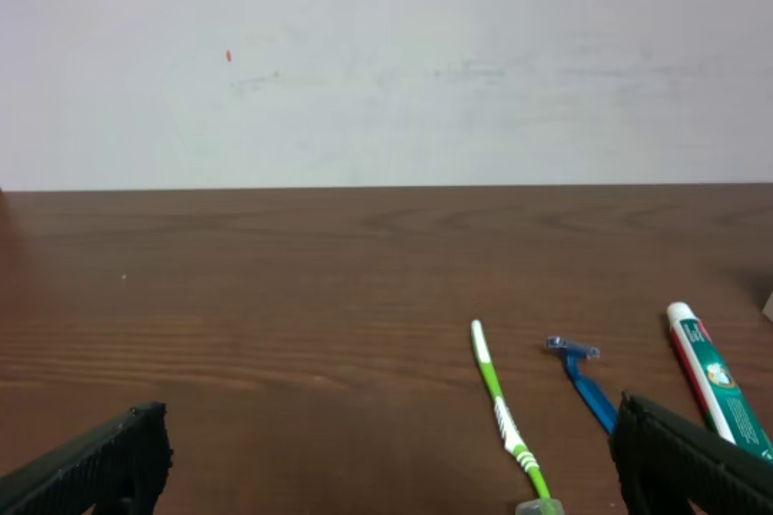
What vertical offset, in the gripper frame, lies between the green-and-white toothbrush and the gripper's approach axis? 14.4 cm down
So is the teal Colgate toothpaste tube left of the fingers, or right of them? right
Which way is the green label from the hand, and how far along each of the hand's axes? 21.3 cm to the right / 13.6 cm down / 12.1 cm forward
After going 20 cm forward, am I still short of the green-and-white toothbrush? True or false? false
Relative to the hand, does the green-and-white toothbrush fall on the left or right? right
